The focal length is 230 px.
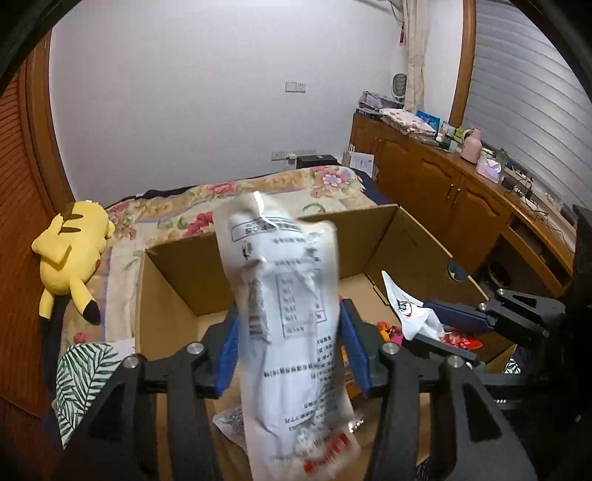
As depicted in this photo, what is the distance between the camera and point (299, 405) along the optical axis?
0.281 ft

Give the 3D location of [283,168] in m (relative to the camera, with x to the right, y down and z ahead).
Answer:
(-0.094, -0.686, 1.951)

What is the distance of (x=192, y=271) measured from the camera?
8.57 inches

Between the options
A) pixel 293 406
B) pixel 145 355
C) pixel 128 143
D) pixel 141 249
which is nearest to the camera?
pixel 293 406

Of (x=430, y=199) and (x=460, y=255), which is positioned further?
(x=430, y=199)

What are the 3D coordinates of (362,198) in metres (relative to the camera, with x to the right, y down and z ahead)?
(0.331, -0.231, 1.053)

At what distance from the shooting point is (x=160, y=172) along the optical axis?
1499mm

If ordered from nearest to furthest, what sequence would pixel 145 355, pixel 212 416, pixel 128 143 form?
pixel 145 355 → pixel 212 416 → pixel 128 143

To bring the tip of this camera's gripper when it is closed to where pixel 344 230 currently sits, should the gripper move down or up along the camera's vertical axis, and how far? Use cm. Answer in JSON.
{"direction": "up", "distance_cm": 5.3}

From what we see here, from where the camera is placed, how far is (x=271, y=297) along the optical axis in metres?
0.091

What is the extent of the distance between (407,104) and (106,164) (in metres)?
2.437

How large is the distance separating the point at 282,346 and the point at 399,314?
0.079 metres

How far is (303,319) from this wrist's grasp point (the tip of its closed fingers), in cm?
3.4

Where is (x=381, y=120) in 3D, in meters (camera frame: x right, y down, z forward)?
(0.700, -1.007, 1.532)

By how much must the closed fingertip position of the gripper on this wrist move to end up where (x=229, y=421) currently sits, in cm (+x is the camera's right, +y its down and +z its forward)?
(-6.2, 13.6, 3.4)

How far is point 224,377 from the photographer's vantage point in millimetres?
72

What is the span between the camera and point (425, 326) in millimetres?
125

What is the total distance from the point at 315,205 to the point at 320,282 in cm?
89.5

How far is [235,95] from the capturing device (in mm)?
1342

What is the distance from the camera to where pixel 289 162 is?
1.919m

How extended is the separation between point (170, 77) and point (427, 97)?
1964 mm

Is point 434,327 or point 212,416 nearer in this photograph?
point 434,327

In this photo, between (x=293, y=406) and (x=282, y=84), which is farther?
(x=282, y=84)

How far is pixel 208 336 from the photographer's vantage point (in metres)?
0.085

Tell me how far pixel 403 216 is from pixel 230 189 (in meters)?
0.892

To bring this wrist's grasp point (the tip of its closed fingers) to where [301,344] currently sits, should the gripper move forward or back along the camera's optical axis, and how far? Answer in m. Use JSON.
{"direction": "back", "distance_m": 0.037}

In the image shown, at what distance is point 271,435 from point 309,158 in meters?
2.010
